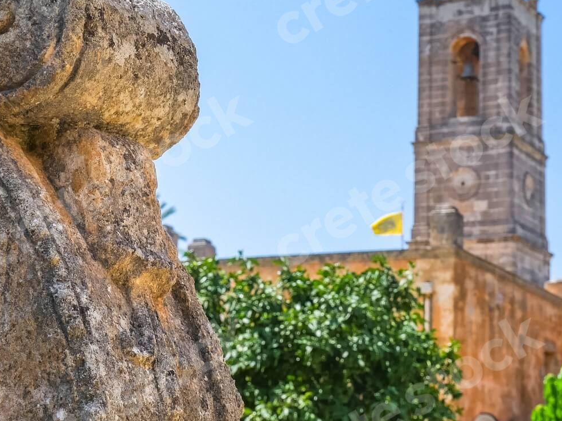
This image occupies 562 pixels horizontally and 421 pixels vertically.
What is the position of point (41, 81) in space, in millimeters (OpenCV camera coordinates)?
(-333, -180, 1560)

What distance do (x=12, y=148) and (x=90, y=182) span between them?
12 centimetres

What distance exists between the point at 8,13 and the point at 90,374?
53 cm

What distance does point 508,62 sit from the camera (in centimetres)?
2737

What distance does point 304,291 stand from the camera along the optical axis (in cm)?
735

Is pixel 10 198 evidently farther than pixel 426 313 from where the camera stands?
No

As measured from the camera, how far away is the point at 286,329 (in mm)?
6933

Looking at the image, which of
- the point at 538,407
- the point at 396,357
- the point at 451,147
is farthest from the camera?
the point at 451,147

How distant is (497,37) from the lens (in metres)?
27.5

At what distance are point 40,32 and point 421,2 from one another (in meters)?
27.5

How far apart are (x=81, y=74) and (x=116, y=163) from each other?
0.16 metres

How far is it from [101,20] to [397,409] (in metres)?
5.28

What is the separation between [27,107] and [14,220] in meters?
0.17

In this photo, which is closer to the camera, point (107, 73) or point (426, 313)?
point (107, 73)

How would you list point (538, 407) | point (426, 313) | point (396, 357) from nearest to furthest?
1. point (396, 357)
2. point (538, 407)
3. point (426, 313)

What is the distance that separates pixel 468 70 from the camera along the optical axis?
93.1 ft

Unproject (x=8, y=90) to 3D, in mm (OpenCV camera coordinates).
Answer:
(-386, -170, 1586)

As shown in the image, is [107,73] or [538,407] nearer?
[107,73]

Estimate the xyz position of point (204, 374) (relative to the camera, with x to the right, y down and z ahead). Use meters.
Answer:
(-0.11, 0.25, 1.70)

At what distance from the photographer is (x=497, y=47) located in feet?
90.2

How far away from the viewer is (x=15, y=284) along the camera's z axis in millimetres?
1506

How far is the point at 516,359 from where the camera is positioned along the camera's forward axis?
14659mm

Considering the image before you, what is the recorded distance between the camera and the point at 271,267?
13.3 meters
